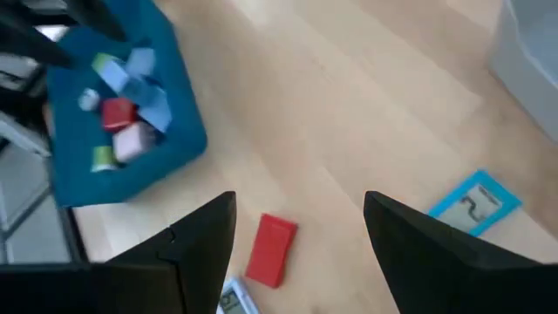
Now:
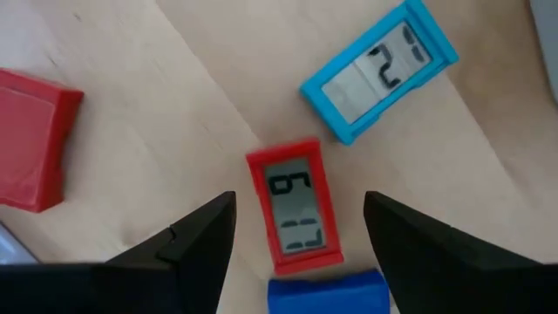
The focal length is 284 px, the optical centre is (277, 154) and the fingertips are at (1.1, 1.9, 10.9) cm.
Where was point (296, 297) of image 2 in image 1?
out of view
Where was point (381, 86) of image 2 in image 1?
[472, 219]
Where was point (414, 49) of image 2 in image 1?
[489, 198]
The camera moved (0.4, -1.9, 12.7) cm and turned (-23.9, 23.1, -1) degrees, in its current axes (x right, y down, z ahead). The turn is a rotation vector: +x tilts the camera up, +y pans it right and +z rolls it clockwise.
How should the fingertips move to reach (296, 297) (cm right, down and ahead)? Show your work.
In image 1: out of view, so can't triangulate
Depth ≈ 14.1 cm
Right of the camera = (x − centre x) × depth / focal length = (296 − 277) × 14.1 / 284 = 0.9 cm
Down from the camera = (y − centre y) × depth / focal length = (297 − 154) × 14.1 / 284 = 7.1 cm
From the fingertips = (right, down, depth) − fingertips = (0.9, 7.1, 14.1) − (1.1, 1.9, 10.9) = (-0.2, 5.2, 3.2) cm
Between the fingers? no
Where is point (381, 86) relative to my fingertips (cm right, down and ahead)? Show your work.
In image 1: (472, 219)
Lens distortion: small
With the camera's turn undone = (472, 219) rotated by (23.9, -23.1, 1) degrees = (332, 98)
Parallax in x = 332 − 381 = -49 px
Pixels from centre = 332 − 277 = 55 px
Depth = (focal length × move right − pixels from centre × move ahead) / parallax = (284 × 0.4 − 55 × 12.7) / (-49) = (113.6 − 698.5) / (-49) = -584.9 / (-49) = 11.9 cm
Right of the camera = (x − centre x) × depth / focal length = (381 − 277) × 11.9 / 284 = 4.4 cm
Down from the camera = (y − centre y) × depth / focal length = (86 − 154) × 11.9 / 284 = -2.8 cm
From the fingertips = (right, down, depth) − fingertips = (4.4, -2.8, 11.9) − (1.1, 1.9, 10.9) = (3.3, -4.7, 1.0) cm
Between the fingers? no
